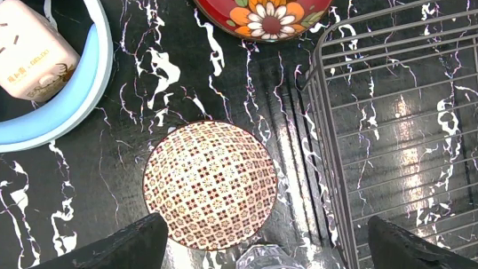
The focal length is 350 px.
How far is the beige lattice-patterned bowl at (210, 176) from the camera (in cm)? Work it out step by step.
Actual span ≈ 11.2 cm
Opposite edges: (171, 133), (251, 235)
Span in pixels = √((251 - 171)² + (235 - 133)²) = 130 px
Distance from the camera = focal length · actual span / span in pixels = 350 · 11.2 / 130 = 30.2 cm
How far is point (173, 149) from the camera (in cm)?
28.2
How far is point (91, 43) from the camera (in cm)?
28.9
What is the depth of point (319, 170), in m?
0.38
